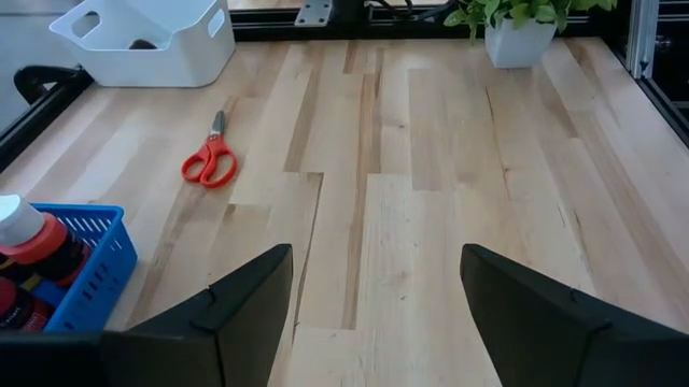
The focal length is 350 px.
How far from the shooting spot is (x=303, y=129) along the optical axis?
15.69 inches

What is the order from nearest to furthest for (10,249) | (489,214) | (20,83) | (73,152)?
(10,249)
(489,214)
(73,152)
(20,83)

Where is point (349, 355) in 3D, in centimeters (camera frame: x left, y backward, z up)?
(-0.1, -24.0, -10.9)

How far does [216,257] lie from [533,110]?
0.370 m

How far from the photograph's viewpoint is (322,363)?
0.780 feet

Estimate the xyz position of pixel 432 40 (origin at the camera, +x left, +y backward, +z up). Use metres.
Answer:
(-0.124, -0.510, 0.231)

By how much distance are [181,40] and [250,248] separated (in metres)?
0.285

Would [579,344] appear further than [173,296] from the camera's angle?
No

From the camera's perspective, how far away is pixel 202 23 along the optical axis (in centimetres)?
42.9

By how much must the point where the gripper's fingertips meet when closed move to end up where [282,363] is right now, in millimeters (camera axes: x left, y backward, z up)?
(55, -130, -96)

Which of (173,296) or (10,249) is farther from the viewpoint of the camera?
(173,296)

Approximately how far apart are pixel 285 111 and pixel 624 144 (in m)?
0.369

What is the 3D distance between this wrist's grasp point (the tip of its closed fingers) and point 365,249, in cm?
18.5

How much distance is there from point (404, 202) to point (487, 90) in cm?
20.7

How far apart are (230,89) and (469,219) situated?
1.131ft

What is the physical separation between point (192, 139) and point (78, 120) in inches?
6.64

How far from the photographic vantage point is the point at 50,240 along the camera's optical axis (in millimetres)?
227

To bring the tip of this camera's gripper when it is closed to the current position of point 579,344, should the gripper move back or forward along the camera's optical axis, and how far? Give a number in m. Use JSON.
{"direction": "back", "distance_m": 0.049}

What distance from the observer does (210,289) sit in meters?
0.073

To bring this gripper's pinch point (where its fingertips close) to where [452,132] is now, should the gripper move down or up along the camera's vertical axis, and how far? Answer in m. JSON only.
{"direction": "up", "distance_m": 0.089}

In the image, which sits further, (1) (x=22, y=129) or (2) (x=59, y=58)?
(2) (x=59, y=58)

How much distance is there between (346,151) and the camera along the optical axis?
1.220 feet

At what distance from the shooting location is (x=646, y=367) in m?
0.049

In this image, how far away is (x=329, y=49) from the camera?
0.510 meters

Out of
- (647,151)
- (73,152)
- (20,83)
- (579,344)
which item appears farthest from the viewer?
(20,83)

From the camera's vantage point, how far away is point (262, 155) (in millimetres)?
376

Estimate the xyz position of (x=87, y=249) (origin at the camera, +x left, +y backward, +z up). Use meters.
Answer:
(0.194, -0.258, -0.040)
